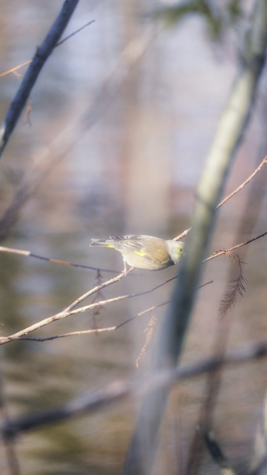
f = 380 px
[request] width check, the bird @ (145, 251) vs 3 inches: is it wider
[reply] no
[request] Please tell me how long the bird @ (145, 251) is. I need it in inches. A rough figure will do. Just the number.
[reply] 5
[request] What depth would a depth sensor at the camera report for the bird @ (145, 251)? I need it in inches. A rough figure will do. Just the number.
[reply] 21
